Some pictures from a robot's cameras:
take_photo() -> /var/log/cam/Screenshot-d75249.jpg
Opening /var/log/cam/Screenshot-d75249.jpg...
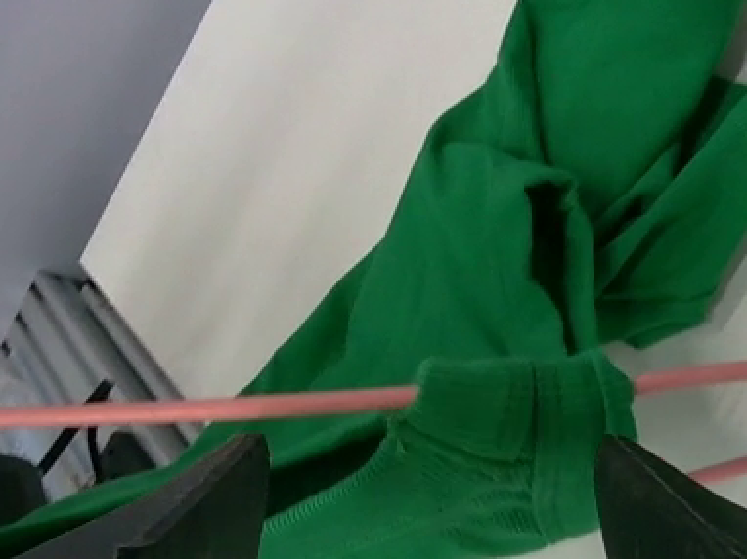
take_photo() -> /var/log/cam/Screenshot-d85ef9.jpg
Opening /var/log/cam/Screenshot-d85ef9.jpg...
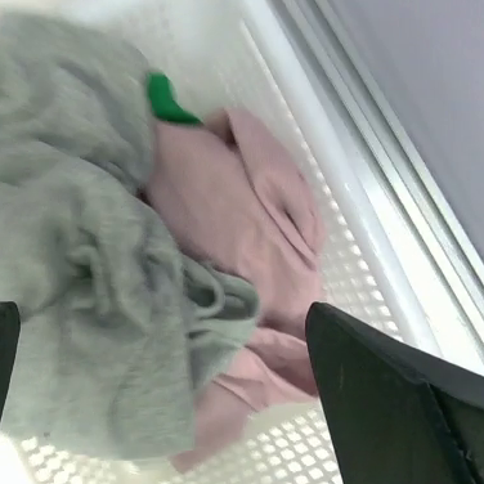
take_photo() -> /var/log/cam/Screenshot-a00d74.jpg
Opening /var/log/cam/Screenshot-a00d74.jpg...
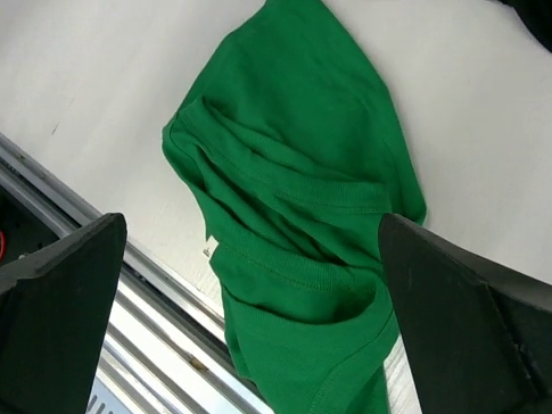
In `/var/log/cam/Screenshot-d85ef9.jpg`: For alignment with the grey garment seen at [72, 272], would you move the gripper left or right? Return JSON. {"value": "left"}
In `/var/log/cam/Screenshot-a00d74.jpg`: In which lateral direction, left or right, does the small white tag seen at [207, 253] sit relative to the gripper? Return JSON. {"value": "left"}
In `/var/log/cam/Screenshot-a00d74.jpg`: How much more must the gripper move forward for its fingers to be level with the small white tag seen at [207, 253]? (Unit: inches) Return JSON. {"value_in": 4.1}
